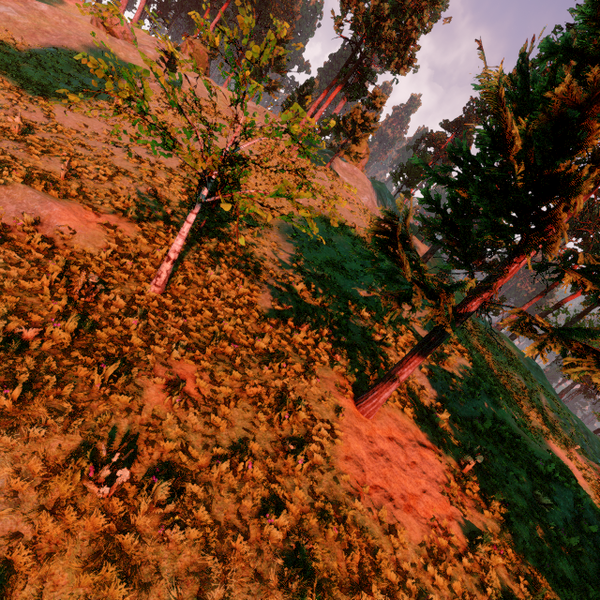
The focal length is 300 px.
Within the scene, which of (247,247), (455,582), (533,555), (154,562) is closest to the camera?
(154,562)

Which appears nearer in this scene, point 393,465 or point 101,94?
point 393,465

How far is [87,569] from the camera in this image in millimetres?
3834

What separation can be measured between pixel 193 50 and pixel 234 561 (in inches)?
2218

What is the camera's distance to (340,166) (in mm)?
42219

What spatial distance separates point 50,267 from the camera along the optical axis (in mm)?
7816

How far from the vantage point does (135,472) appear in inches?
191

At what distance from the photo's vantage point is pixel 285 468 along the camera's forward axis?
6.04 meters

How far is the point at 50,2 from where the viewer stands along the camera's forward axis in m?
47.2

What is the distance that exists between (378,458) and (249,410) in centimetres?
357

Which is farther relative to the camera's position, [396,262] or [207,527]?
[396,262]

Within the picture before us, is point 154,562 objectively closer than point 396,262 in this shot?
Yes

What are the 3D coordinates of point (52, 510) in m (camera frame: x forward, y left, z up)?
(4.01, 3.30, -2.81)

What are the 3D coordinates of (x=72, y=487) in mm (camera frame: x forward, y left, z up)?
(4250, 3221, -2663)

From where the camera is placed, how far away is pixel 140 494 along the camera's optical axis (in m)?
4.53

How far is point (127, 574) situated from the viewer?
3.94 m

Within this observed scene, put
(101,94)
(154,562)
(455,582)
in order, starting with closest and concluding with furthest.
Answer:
(154,562) → (455,582) → (101,94)

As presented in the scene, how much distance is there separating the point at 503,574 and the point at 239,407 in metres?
7.06

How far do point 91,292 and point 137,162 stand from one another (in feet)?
38.8

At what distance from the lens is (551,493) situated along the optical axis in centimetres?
982

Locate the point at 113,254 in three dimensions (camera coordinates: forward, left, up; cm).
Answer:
(958, 594, 145)

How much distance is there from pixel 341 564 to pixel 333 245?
15501 mm

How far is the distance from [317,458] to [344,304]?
844cm
